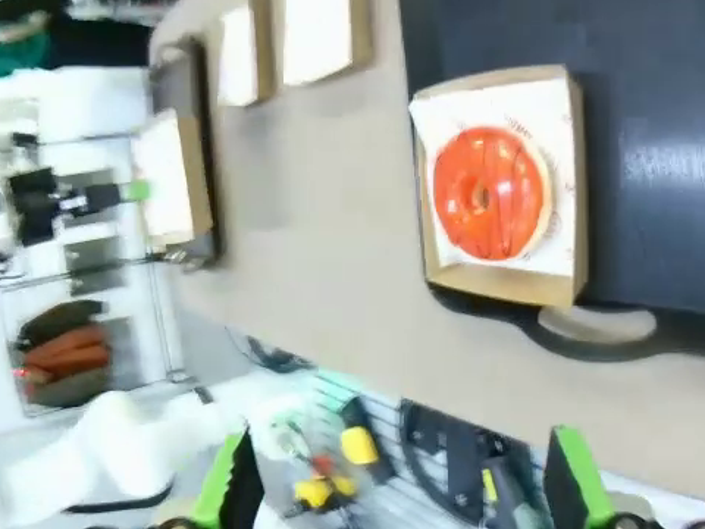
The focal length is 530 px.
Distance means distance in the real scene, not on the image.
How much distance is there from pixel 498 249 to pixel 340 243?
24.7 cm

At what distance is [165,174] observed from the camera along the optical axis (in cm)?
59.4

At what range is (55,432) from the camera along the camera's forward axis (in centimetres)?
360.6

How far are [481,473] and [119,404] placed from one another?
0.649 metres

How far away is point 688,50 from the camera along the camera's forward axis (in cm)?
24.3

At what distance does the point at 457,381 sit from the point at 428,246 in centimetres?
13.0

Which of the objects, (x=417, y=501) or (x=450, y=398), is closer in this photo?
(x=450, y=398)

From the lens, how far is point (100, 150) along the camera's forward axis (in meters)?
3.844

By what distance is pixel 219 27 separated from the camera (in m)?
0.735

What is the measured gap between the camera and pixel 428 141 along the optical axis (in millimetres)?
382

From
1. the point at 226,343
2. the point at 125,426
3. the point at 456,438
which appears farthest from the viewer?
the point at 226,343

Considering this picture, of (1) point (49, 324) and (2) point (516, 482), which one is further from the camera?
(1) point (49, 324)

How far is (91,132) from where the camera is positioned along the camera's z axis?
3.793 m

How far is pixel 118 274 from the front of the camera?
12.968ft

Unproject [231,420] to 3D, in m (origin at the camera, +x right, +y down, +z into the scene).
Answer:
(-0.228, 0.287, 0.947)

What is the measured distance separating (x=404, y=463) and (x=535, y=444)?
43.0 cm

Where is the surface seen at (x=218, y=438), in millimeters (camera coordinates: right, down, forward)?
(-253, 319, 936)

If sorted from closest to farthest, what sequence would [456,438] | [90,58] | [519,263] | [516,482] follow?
[519,263] → [516,482] → [456,438] → [90,58]

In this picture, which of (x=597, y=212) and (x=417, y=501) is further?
(x=417, y=501)

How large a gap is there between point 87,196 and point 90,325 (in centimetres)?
363.5

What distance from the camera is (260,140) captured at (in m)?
0.673

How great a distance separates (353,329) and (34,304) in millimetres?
3861

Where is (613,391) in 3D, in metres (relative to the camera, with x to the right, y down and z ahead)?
(0.176, 0.085, 0.325)
